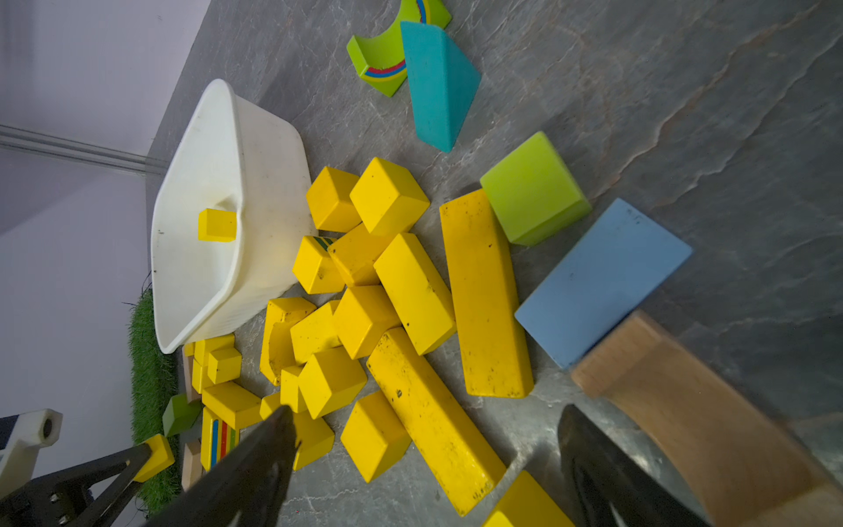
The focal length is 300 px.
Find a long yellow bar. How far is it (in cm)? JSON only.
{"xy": [433, 420], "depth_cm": 15.7}
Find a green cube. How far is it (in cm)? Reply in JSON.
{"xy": [533, 188], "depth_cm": 11.4}
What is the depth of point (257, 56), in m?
0.338
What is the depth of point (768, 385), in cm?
9.6
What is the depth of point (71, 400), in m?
0.542
